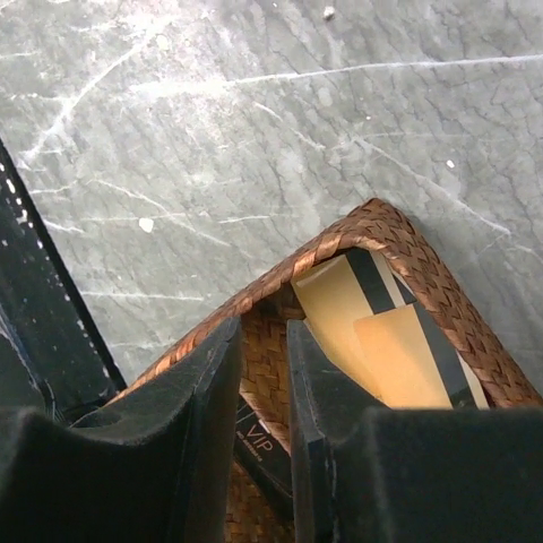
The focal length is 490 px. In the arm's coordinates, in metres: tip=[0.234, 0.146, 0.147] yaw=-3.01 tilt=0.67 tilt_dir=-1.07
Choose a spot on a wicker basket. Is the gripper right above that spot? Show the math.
Wicker basket: at (376, 229)
Where the gripper would land: (306, 281)
Error right in the image ≈ 0.026 m
Error up in the image ≈ 0.020 m
Image right, in the arm's axes = (cos(yaw), sin(yaw)) = (cos(-3.01), sin(-3.01)) = (-0.991, -0.131)
Image up, in the arm's axes = (-sin(yaw), cos(yaw)) = (0.131, -0.991)
Move = error right × image right + error up × image up = 0.026 × (-0.991, -0.131) + 0.020 × (0.131, -0.991) = (-0.023, -0.023) m
Target = tip + move = (0.234, 0.146) + (-0.023, -0.023) = (0.211, 0.123) m
Length of the move = √((-0.023)² + (-0.023)²) = 0.033 m
Lined up (within 0.02 m)? 0.033 ≥ 0.02, so no
